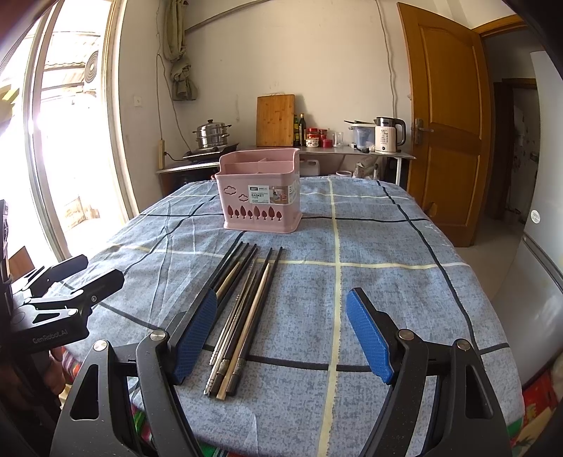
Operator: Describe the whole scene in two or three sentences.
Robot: A pink plastic basket and a group of light and dark sticks lie on a large table with a grey-blue striped covering. Behind it, a counter along the wall holds a pot, a cutting board, bottles, jars and a kettle. There is a bright window on the left, and a wooden door stands open on the right.
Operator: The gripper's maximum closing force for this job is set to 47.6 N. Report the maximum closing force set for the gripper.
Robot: The maximum closing force is set to 47.6 N.
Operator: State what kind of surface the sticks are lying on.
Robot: A grey-blue striped cloth-like table covering
Operator: Tell me which of the surface at (334, 248) and the surface at (250, 120) is more distant from the lens. Answer in a sentence.
Robot: My answer is the surface at (250, 120).
Operator: Given the pink basket at (260, 192) and the surface at (415, 321), return the one farther from the camera. Tell me briefly.
Robot: Looks like the pink basket at (260, 192).
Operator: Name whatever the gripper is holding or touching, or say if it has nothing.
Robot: Nothing
